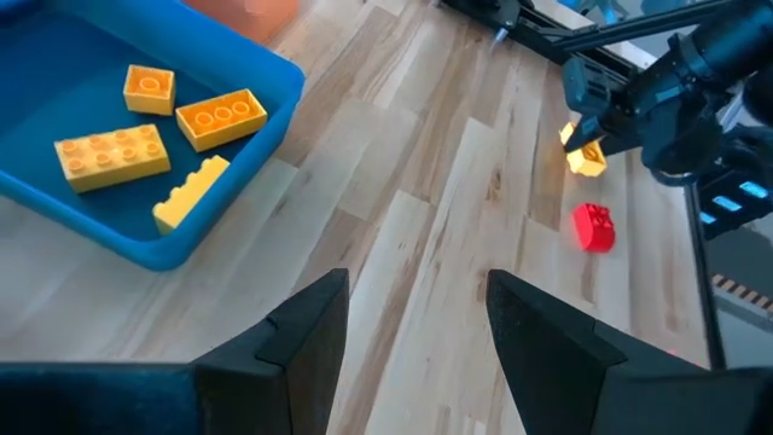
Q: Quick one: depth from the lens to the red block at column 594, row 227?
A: about 40.2cm
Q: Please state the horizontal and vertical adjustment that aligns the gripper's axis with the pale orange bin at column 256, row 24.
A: left by 14.1cm, then up by 10.6cm
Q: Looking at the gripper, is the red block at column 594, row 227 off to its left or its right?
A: right
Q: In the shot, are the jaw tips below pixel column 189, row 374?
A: no
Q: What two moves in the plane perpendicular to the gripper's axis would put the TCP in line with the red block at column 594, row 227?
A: right by 20.1cm, then down by 8.8cm
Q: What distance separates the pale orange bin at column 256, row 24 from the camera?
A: about 37.8cm
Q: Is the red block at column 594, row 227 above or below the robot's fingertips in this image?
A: above
